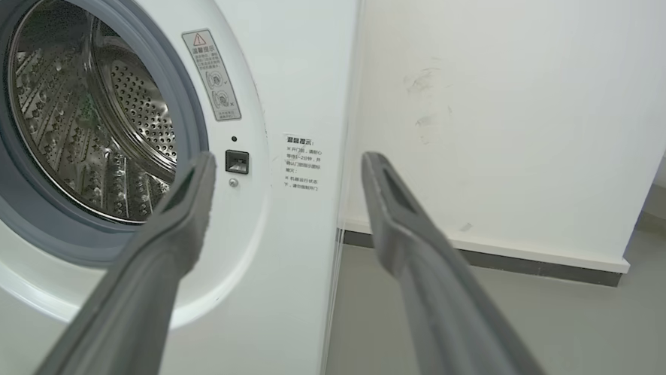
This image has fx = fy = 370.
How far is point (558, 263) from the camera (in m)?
0.891
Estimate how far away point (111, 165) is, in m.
0.753
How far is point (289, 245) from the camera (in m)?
0.345
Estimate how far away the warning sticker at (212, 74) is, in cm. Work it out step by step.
True size ~ 8.2 cm
Opposite edges: (195, 31), (231, 119)
Size in pixels = sqrt((231 - 195)**2 + (119 - 31)**2) = 95 px
Distance = focal length * true size / size in pixels = 370 * 8.2 / 95 = 31.9 cm
